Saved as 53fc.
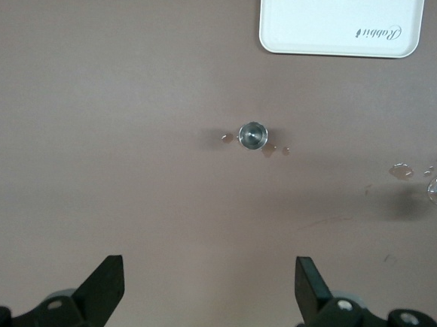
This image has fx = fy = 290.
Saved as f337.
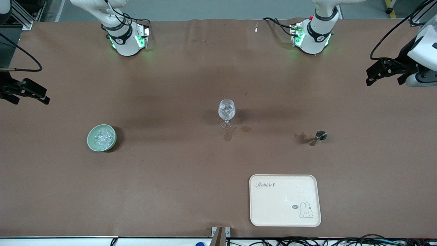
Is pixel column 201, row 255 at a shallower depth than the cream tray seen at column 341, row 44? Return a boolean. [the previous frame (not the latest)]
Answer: False
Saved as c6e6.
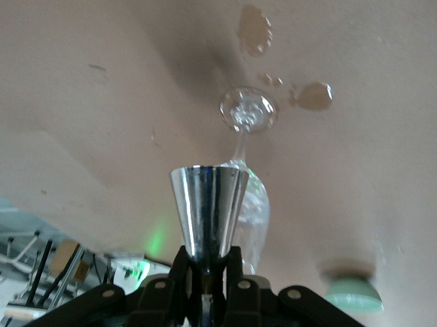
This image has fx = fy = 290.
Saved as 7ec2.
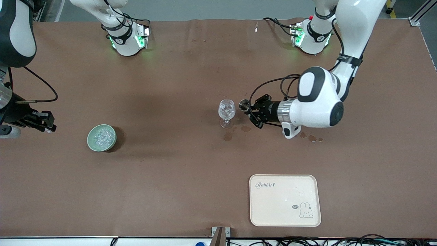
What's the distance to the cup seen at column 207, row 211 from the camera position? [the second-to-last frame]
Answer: About 13.1 centimeters from the camera.
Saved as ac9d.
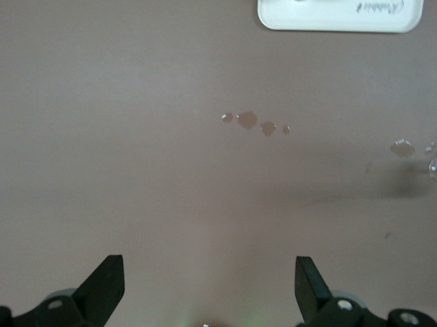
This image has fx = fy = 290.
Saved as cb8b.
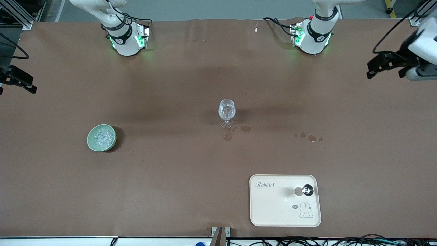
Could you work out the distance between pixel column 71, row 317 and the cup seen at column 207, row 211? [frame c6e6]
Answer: I'd say 6.3 centimeters.
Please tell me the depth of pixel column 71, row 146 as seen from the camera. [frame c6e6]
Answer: Roughly 48.9 centimeters from the viewpoint.
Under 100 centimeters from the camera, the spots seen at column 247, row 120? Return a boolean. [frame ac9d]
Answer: True
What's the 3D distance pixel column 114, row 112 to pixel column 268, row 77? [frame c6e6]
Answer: Best guess: 21.8 centimeters.
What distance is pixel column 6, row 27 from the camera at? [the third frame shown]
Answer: Somewhere near 33.1 centimeters.
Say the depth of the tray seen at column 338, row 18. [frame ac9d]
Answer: Depth: 55.3 centimeters.
